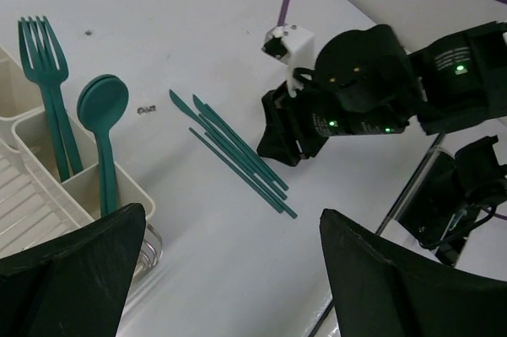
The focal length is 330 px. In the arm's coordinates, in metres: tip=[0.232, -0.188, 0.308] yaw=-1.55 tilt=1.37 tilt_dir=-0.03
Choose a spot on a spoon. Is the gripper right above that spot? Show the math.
Spoon: pixel (102, 104)
Going straight down, the gripper lands at: (175, 296)
Offset right in the picture: about -0.082 m
Offset up in the picture: about 0.103 m
Picture right, in the arm's axes = (cos(yaw), sin(yaw)) = (cos(-1.55), sin(-1.55)) = (0.021, -1.000)
Picture up, in the arm's axes = (-sin(yaw), cos(yaw)) = (1.000, 0.021)
Move = offset right * picture right + offset up * picture up = -0.082 * (0.021, -1.000) + 0.103 * (1.000, 0.021) = (0.101, 0.084) m
New position = tip + move = (0.232, -0.188) + (0.101, 0.084) = (0.333, -0.104) m
Length of the move = sqrt(0.101^2 + 0.084^2) = 0.131 m
Lined up (within 0.02 m)? 0.131 >= 0.02, so no
